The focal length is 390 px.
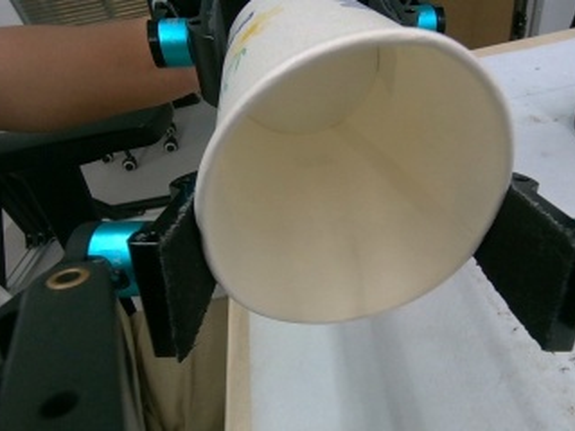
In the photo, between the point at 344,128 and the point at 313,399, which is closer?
the point at 344,128

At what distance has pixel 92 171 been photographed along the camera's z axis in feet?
7.135

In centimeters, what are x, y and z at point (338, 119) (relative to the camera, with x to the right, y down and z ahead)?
(1.9, -3.5, 14.0)

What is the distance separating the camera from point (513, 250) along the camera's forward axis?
0.083 m

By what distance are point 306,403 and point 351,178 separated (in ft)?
0.410

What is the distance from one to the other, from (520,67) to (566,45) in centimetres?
8.9

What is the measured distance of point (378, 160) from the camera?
125 mm

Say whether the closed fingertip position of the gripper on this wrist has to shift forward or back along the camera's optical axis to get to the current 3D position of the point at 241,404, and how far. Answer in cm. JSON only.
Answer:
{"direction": "forward", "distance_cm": 9.0}

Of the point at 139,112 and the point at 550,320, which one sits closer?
the point at 550,320

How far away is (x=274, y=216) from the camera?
4.34 inches

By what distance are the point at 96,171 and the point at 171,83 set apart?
6.779 ft

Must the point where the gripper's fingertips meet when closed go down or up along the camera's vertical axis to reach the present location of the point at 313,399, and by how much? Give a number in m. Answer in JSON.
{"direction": "down", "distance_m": 0.086}

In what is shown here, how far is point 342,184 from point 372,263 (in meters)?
0.031

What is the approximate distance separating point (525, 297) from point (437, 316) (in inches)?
5.68

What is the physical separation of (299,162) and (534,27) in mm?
2580

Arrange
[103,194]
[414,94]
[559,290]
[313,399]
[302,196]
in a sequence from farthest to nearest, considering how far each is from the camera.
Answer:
1. [103,194]
2. [313,399]
3. [302,196]
4. [414,94]
5. [559,290]

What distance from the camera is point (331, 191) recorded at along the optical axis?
126mm

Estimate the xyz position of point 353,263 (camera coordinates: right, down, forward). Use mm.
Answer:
(19, 13, 110)

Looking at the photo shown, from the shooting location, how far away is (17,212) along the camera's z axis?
1.647m

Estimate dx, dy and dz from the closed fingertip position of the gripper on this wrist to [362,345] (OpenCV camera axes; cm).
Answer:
(2.3, 6.5, 10.0)

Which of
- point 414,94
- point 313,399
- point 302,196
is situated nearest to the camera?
point 414,94

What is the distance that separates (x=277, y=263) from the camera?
10.1 cm

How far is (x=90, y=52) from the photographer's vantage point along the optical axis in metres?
0.312

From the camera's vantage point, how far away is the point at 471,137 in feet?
0.281

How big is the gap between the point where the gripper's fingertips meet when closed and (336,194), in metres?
0.019

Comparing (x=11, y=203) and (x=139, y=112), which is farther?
(x=11, y=203)

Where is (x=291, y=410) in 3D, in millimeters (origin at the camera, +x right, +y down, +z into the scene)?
(3, 96, 193)
